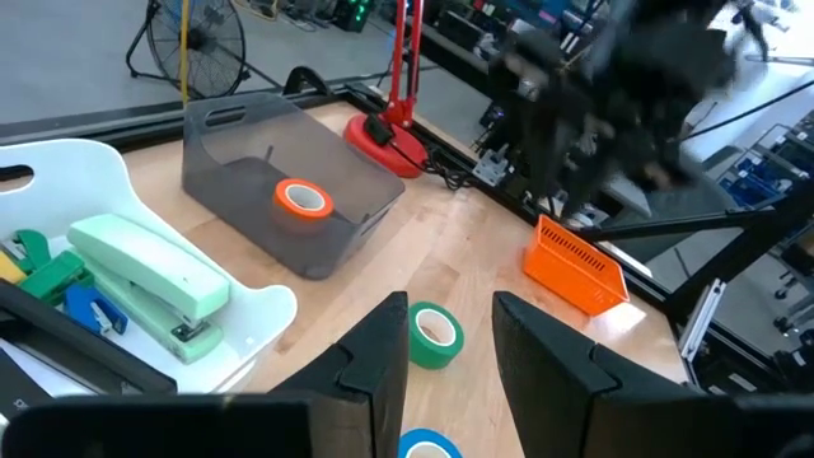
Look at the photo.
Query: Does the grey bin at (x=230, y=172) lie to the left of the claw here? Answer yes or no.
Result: yes
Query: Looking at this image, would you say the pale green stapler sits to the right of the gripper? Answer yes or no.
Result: no
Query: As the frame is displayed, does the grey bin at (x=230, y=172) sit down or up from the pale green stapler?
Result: up
